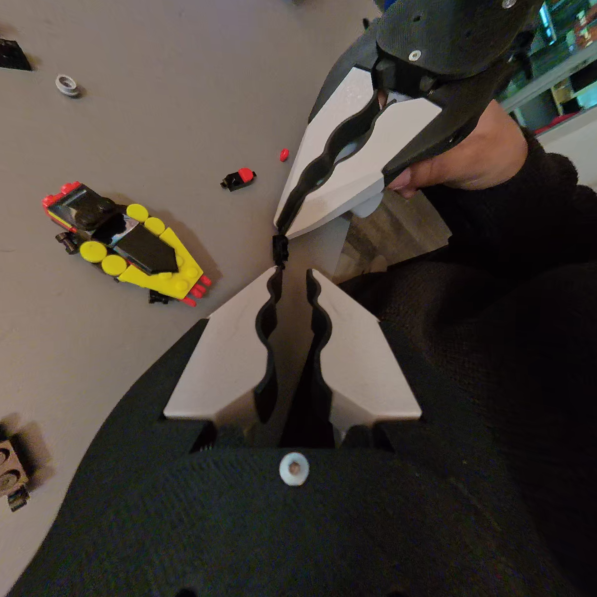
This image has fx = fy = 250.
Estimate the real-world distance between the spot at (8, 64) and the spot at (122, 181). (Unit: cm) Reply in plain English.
In the real scene, the spot at (8, 64) and the spot at (122, 181) are separated by 5.7 centimetres, point to point.
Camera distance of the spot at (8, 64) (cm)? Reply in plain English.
In this image, the depth of the spot at (8, 64) is roughly 10.6 centimetres.
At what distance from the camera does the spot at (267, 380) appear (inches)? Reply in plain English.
From the lens, the spot at (267, 380) is about 2.9 inches away.
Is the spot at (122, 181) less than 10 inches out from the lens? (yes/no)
Yes.
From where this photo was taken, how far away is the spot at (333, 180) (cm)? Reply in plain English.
The depth of the spot at (333, 180) is 14.2 centimetres.
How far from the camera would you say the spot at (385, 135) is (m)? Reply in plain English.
Along the camera's viewing axis, the spot at (385, 135) is 0.134 metres out.
